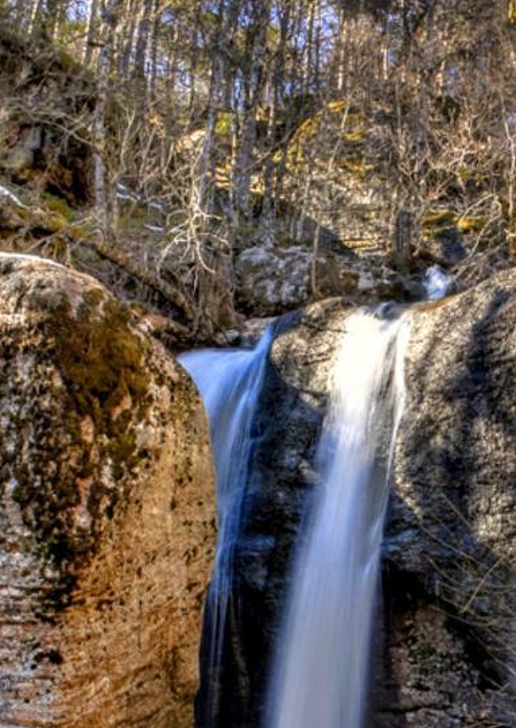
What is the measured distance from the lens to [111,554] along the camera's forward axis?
583cm

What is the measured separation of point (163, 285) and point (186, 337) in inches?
30.9

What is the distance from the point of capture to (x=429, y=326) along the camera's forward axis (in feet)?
33.3

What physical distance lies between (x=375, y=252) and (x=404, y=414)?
1227 centimetres

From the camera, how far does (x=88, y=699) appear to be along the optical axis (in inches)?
220

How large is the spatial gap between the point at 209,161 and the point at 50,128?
3334 mm

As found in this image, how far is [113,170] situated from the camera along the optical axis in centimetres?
1684

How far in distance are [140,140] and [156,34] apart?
9.37 m

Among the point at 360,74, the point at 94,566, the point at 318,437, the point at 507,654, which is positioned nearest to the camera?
the point at 94,566

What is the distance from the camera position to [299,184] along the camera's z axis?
80.5ft

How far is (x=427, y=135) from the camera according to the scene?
62.4 feet

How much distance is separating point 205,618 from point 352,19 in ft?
67.8

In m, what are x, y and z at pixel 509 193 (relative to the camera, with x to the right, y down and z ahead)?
(3.48, -2.35, 13.68)

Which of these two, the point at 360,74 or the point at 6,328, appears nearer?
the point at 6,328

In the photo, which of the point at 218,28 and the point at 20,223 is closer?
the point at 20,223

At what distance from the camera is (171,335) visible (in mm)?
13595

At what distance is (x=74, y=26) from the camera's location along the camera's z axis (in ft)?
78.9

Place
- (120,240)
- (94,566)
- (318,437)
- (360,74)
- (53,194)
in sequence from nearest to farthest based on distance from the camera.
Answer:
1. (94,566)
2. (318,437)
3. (120,240)
4. (53,194)
5. (360,74)

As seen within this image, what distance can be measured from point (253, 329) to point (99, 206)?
2.66 meters

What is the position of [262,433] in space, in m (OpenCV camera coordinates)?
(0.05, 0.78, 11.03)

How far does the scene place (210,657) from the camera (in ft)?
33.0

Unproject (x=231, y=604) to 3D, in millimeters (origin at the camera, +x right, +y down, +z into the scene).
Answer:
(-286, 2516, 10193)

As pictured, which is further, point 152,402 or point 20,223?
point 20,223
